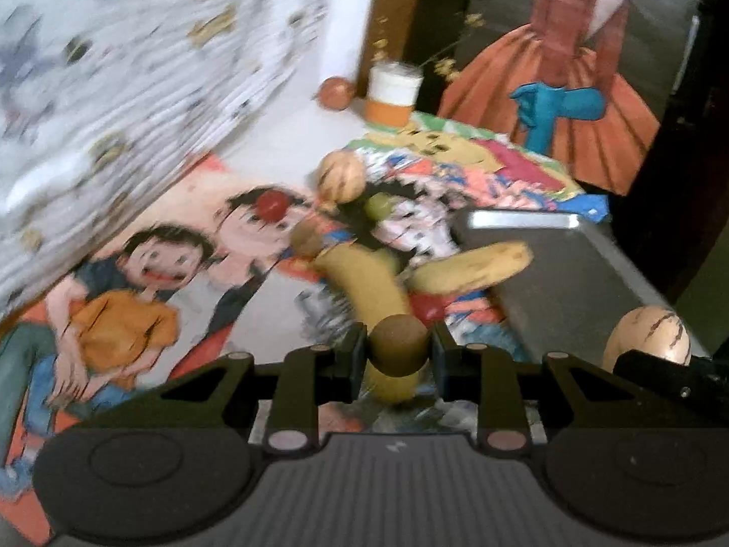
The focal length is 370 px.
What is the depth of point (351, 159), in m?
0.36
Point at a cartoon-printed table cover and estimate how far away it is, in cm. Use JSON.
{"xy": [199, 282], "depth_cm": 24.0}
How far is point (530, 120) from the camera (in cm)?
87.8
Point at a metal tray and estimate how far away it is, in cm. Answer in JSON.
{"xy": [579, 284], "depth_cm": 34.6}
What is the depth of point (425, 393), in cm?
20.9
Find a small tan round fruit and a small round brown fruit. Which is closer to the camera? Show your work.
Small tan round fruit: pixel (400, 338), depth ≈ 13.8 cm
Small round brown fruit: pixel (336, 93), depth ≈ 60.9 cm
Compare the depths: 13.8 < 60.9
Closer: small tan round fruit
